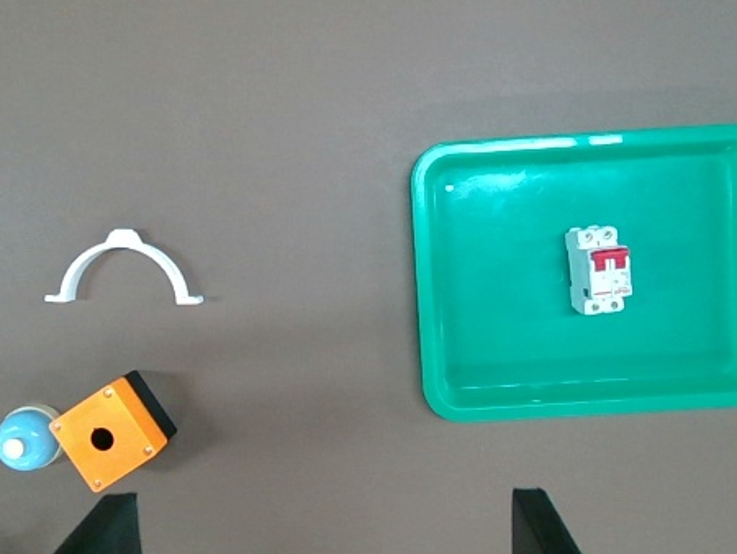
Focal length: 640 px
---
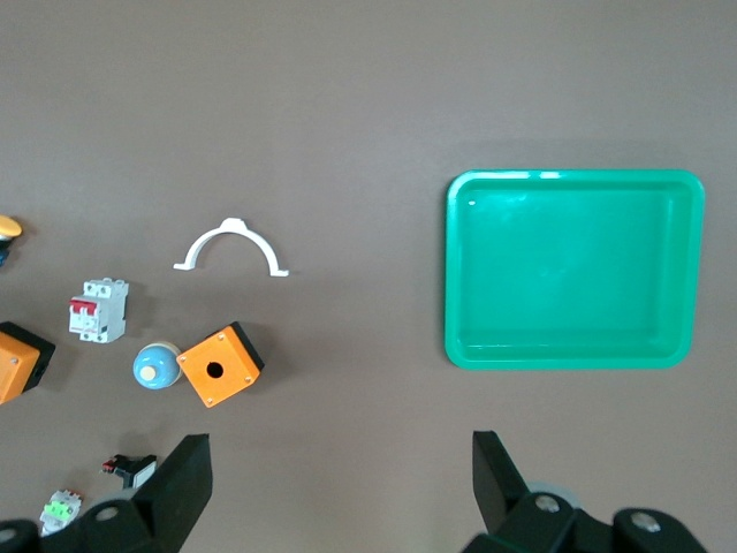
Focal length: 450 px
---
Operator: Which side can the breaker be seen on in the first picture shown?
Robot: right
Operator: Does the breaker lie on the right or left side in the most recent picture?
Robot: left
